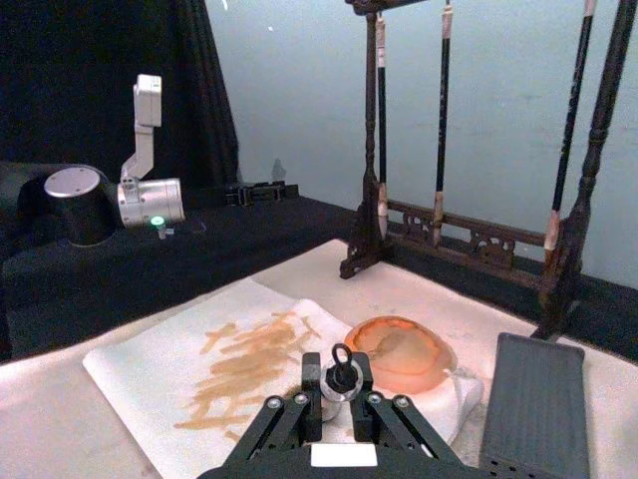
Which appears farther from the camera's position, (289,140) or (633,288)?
(289,140)

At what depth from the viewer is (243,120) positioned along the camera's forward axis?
42.14 inches

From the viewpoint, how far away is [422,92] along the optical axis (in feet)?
2.052

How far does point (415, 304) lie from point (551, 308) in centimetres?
15.4

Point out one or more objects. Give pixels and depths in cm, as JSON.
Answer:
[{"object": "round orange inkstone", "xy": [401, 351], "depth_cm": 39.3}, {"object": "paper", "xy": [141, 360], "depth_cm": 43.1}, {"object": "grey block", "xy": [533, 404], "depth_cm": 28.3}]

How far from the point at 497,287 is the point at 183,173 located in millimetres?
896

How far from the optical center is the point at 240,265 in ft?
2.069

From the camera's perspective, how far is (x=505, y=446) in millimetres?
259

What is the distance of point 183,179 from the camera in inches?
43.86

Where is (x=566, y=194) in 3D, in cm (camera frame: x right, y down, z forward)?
(32.6, -6.0, 50.8)

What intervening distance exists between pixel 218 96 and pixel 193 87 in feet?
0.225

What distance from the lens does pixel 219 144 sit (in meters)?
1.120

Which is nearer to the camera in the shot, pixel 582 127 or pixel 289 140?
pixel 582 127

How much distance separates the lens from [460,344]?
416 mm

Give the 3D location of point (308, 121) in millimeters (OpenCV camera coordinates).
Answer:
(-18, -263, 866)

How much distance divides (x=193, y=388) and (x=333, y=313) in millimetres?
184

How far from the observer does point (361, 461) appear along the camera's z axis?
3.74 inches
